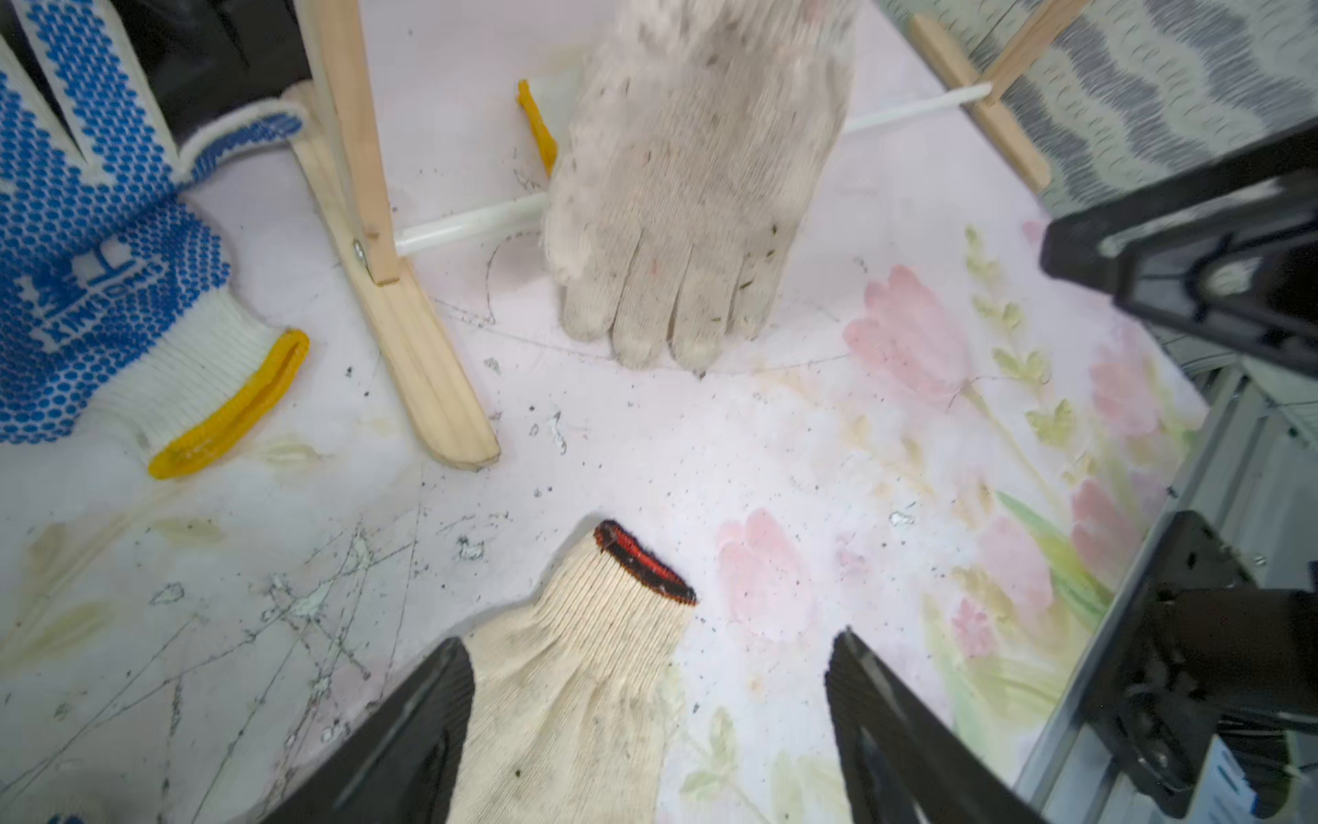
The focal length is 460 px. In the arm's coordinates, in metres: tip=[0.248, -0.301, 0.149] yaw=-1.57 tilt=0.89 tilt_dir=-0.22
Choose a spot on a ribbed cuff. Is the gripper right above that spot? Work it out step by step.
Ribbed cuff: pixel (629, 591)
Going straight down, the gripper lands at: (574, 631)
Gap right in the picture ≈ 0.025 m
Gap up in the picture ≈ 0.016 m
Picture right, in the arm's axes = (cos(yaw), sin(yaw)) = (cos(-1.57), sin(-1.57)) = (0.001, -1.000)
Picture up, in the arm's axes = (-sin(yaw), cos(yaw)) = (1.000, 0.001)
Move = gap right × picture right + gap up × picture up = 0.025 × (0.001, -1.000) + 0.016 × (1.000, 0.001) = (0.016, -0.025) m
New position = tip + move = (0.248, -0.301) + (0.016, -0.025) = (0.264, -0.326) m
Distance to move = √(0.016² + (-0.025)²) = 0.030 m
Lined up (within 0.02 m)? 0.030 ≥ 0.02, so no
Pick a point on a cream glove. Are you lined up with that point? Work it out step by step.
Cream glove: pixel (571, 684)
Going straight down, the gripper lands at: (574, 631)
Gap right in the picture ≈ 0.000 m
Gap up in the picture ≈ -0.020 m
Picture right, in the arm's axes = (cos(yaw), sin(yaw)) = (cos(-1.57), sin(-1.57)) = (0.001, -1.000)
Picture up, in the arm's axes = (-sin(yaw), cos(yaw)) = (1.000, 0.001)
Move = gap right × picture right + gap up × picture up = 0.000 × (0.001, -1.000) + (-0.020) × (1.000, 0.001) = (-0.020, 0.000) m
New position = tip + move = (0.248, -0.301) + (-0.020, 0.000) = (0.228, -0.301) m
Distance to move = √((-0.020)² + 0.000²) = 0.02000 m
Lined up (within 0.02 m)? 0.02000 ≥ 0.02, so no
